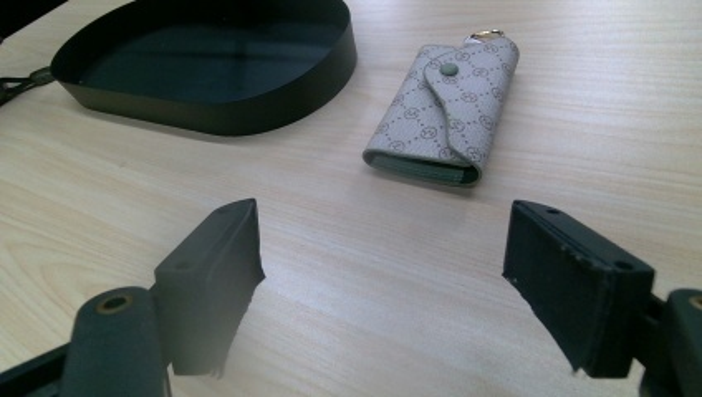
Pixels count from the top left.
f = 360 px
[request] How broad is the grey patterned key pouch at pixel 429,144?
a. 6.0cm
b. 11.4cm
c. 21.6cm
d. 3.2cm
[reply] a
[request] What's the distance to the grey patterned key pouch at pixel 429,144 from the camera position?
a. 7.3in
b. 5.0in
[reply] a
